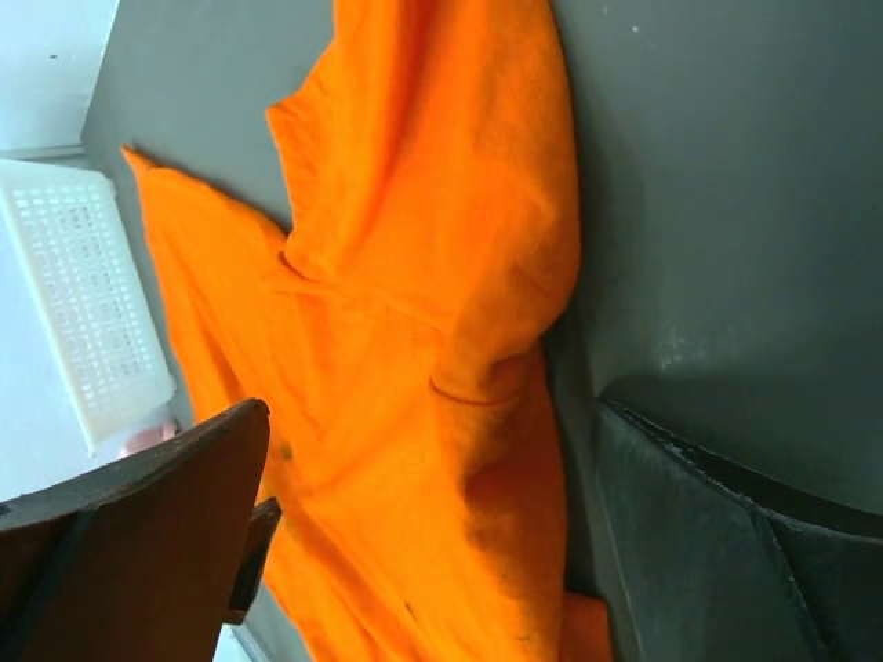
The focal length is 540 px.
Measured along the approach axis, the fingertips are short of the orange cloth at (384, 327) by 6.4 centimeters.
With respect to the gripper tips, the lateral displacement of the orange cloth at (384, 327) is 1.9 centimeters to the left.
